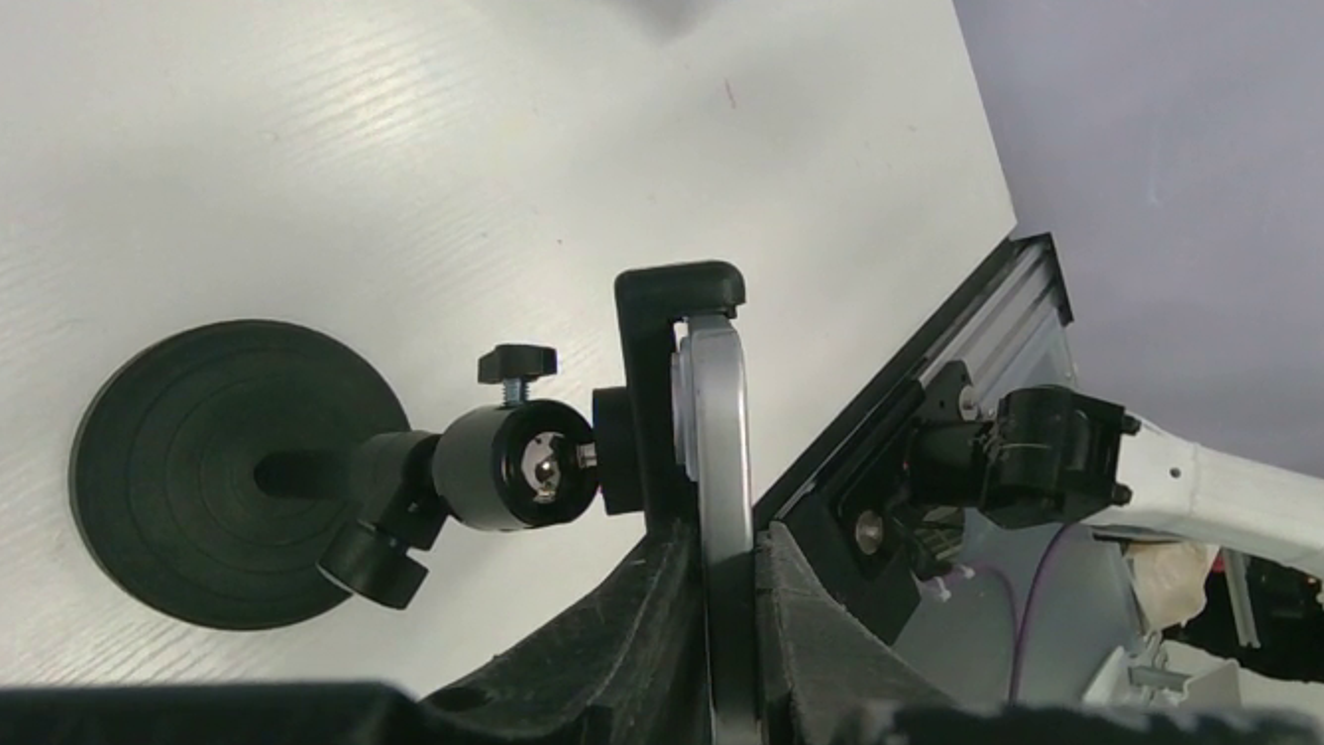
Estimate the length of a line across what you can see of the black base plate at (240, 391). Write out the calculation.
Actual size ≈ 11.0 cm
Edge pixels: (174, 616), (281, 324)
Size in pixels = √((281 − 174)² + (616 − 324)²) = 311 px
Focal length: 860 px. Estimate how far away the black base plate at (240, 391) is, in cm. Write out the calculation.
Depth = focal length × actual size / size in pixels = 860 × 11.0 / 311 = 30.4 cm
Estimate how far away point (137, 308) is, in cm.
29.1
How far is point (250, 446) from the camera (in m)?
0.310
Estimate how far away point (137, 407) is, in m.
0.287
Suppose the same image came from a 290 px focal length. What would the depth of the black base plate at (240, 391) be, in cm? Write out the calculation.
Depth = focal length × actual size / size in pixels = 290 × 11.0 / 311 = 10.3 cm
